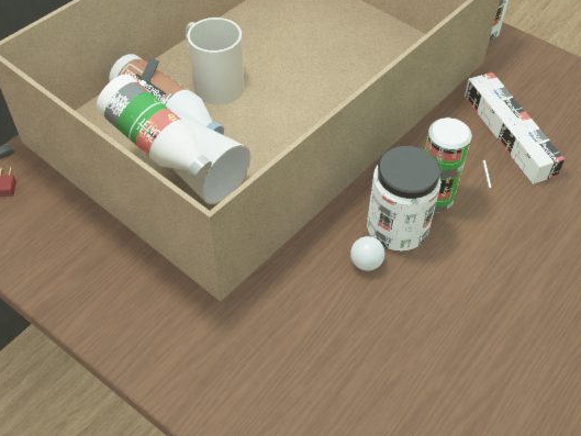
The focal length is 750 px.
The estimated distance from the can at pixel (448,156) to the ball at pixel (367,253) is 15.6 cm.
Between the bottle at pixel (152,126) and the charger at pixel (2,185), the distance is 24.8 cm.
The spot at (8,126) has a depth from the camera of 154.3 cm.
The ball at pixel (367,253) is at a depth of 91.9 cm.
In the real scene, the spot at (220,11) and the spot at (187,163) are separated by 43.4 cm, point to point.
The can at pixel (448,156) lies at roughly 91.4 cm from the camera.
